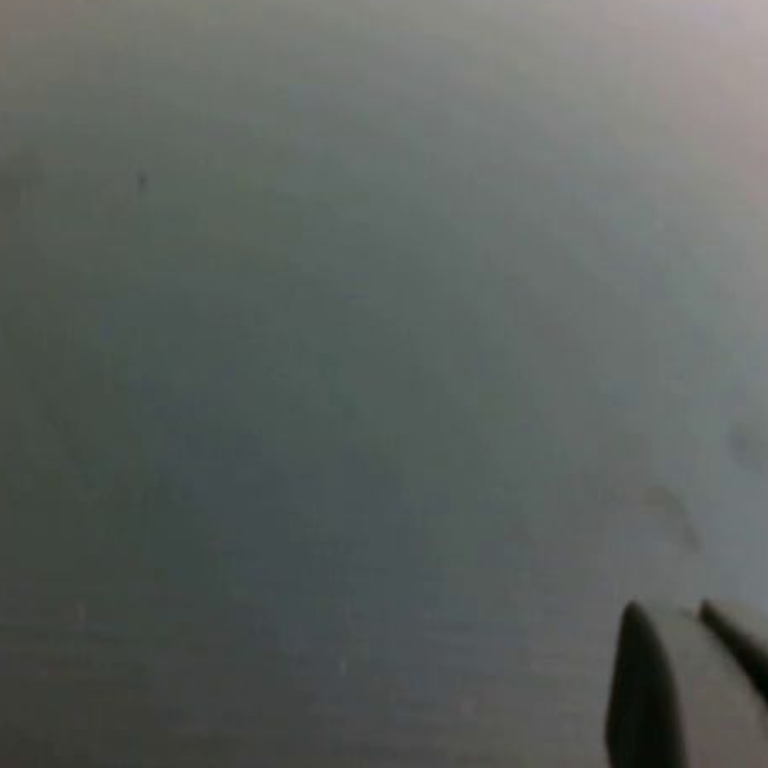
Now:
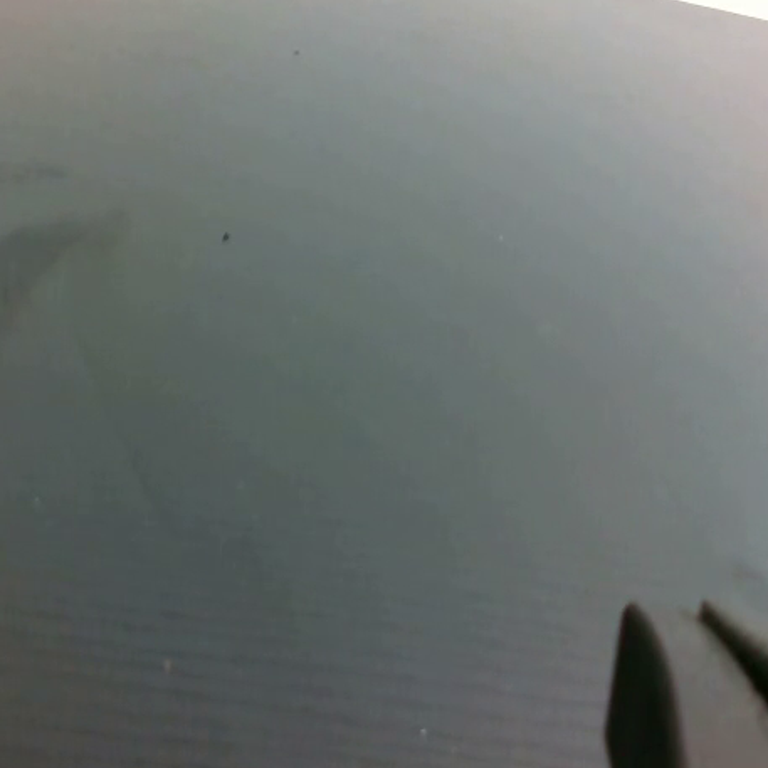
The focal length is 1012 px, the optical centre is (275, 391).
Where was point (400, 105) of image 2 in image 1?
[327, 40]
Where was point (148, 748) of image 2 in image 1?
[66, 708]
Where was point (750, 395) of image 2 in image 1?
[675, 329]
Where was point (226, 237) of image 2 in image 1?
[144, 182]
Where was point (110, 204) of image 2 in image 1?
[22, 150]
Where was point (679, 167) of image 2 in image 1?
[609, 99]
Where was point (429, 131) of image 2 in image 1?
[356, 67]
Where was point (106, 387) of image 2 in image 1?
[20, 342]
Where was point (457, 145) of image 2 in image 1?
[385, 81]
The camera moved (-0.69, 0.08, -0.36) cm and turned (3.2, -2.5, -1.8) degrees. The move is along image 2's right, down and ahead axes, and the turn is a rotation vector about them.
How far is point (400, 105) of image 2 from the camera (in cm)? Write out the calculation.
In image 1: (327, 40)
Lens distortion: small
Corrected for the turn = (327, 40) rotated by (-3.2, 2.5, 1.8) degrees = (380, 104)
Parallax in x = 380 - 400 = -20 px
Pixels from centre = 380 - 275 = 105 px
Depth = (focal length * move right - pixels from centre * move ahead) / parallax = (1012 * (-0.69) - 105 * (-0.36)) / (-20) = (-698.28 - (-37.8)) / (-20) = -660.48 / (-20) = 33.0 cm
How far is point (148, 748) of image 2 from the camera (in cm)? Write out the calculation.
In image 1: (66, 708)
Lens distortion: small
Corrected for the turn = (66, 708) rotated by (-3.2, 2.5, 1.8) degrees = (97, 762)
Parallax in x = 97 - 148 = -51 px
Pixels from centre = 97 - 275 = -178 px
Depth = (focal length * move right - pixels from centre * move ahead) / parallax = (1012 * (-0.69) - (-178) * (-0.36)) / (-51) = (-698.28 - 64.08) / (-51) = -762.36 / (-51) = 14.9 cm
